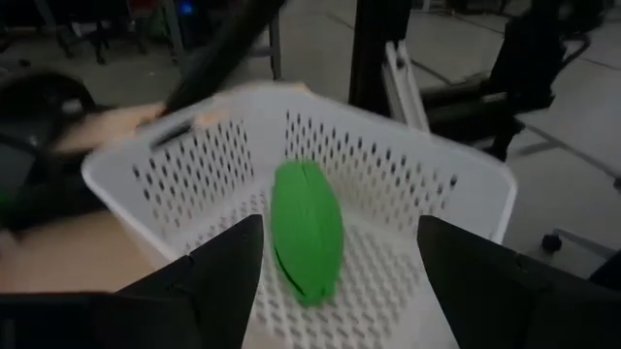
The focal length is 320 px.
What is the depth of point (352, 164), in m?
0.239
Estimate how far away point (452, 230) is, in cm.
9.2
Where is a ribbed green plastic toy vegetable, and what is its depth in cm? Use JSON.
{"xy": [307, 222], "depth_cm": 19.0}
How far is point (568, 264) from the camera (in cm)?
112.5
